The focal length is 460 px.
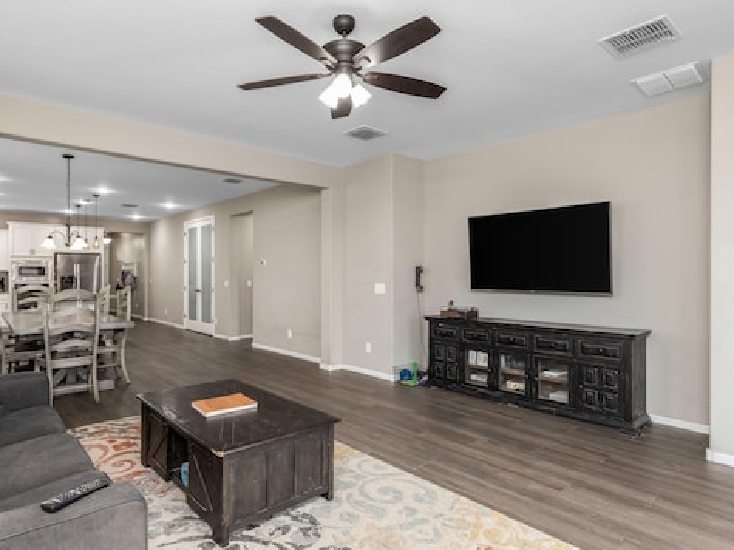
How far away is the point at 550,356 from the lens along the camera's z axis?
4.22 meters

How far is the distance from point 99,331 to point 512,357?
4.42m

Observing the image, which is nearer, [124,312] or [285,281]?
[124,312]

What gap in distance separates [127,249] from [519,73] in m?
12.8

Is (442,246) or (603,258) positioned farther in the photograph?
(442,246)

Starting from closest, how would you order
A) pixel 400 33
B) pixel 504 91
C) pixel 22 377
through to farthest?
pixel 400 33 < pixel 22 377 < pixel 504 91

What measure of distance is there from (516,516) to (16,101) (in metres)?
4.86

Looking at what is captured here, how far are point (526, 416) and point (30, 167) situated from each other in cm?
715

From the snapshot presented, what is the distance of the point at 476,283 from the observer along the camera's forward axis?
520 centimetres

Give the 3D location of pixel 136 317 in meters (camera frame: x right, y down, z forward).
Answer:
(-6.42, 1.21, 12.94)

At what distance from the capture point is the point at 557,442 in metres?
3.52

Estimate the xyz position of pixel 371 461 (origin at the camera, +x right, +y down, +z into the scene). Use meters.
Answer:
(0.03, 1.31, 3.19)

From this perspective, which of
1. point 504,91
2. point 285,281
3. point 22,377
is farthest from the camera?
point 285,281

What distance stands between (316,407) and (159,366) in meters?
3.03

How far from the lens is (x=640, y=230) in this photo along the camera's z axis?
4095 millimetres

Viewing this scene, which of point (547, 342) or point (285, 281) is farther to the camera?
point (285, 281)

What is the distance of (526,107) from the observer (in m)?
4.11

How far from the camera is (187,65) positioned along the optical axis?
11.0 ft

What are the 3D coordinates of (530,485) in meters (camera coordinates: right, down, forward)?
(1.02, 1.32, 2.80)

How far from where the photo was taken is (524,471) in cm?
300

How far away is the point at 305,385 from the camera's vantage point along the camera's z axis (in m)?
5.43

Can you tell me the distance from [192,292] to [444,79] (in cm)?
824

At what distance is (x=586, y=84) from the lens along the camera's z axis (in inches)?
142
